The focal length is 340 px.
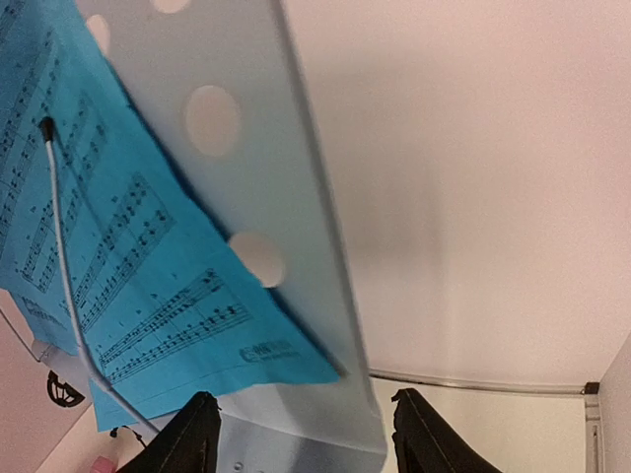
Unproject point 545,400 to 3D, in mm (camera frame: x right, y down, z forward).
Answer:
(449, 310, 482)

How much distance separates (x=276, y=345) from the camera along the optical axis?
4.58 inches

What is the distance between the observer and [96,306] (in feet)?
0.551

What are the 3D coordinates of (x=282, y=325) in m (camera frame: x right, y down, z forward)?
(-0.009, 0.030, 0.110)

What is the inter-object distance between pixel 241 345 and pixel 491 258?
1.353 ft

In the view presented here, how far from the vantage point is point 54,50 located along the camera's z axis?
9.7cm

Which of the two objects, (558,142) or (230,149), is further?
(558,142)

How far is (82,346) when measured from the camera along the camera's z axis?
0.100m

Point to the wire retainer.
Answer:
(61, 247)

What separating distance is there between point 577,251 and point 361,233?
1.043ft

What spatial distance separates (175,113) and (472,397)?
2.213 ft

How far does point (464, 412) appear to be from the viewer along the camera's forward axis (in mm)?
528

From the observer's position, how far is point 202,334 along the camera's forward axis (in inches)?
5.19

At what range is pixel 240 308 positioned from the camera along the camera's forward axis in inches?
4.54

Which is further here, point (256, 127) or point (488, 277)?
point (488, 277)

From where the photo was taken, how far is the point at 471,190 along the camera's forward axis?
0.387 m

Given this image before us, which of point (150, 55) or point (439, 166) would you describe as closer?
point (150, 55)

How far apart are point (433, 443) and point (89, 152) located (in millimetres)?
150
